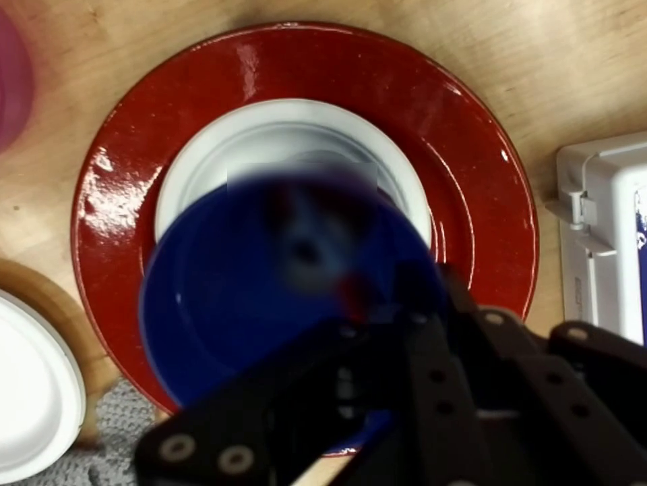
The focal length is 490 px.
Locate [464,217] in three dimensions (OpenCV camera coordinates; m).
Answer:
(0.077, -0.014, 0.267)

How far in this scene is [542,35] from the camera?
9.88 inches

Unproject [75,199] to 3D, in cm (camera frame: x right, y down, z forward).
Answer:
(-12.9, -2.3, 26.3)

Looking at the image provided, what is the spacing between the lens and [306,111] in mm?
250

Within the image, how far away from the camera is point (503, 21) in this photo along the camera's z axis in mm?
250

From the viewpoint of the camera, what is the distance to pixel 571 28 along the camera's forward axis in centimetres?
24.9

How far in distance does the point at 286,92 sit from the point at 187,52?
5.0 centimetres

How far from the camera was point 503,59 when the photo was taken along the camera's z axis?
0.839ft

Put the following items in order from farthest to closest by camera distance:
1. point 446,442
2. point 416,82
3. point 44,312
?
1. point 44,312
2. point 416,82
3. point 446,442

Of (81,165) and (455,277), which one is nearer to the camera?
(455,277)

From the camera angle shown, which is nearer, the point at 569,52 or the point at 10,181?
the point at 569,52

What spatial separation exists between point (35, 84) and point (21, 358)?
0.550 ft

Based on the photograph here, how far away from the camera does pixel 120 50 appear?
26.1 cm

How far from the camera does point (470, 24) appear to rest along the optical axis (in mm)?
251

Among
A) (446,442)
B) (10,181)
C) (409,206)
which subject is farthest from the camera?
(10,181)

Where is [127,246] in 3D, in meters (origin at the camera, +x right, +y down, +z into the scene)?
(-0.108, 0.002, 0.276)

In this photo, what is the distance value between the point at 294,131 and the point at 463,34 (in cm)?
10.0

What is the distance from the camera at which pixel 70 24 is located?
25.8 cm

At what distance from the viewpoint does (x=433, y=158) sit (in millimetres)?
258

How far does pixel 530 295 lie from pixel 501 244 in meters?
0.03

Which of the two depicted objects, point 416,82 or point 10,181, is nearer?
point 416,82

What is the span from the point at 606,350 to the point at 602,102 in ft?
0.66

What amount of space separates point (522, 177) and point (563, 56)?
0.224 ft
